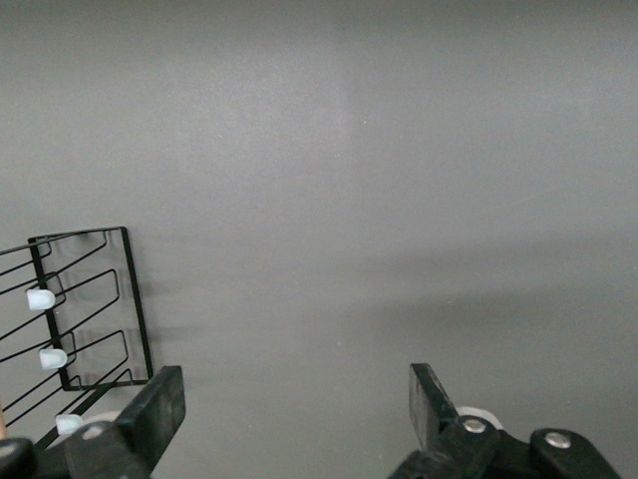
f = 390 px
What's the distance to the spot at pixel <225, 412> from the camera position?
556mm
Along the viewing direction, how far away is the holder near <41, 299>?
377mm
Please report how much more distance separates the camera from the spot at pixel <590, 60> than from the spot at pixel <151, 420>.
327mm
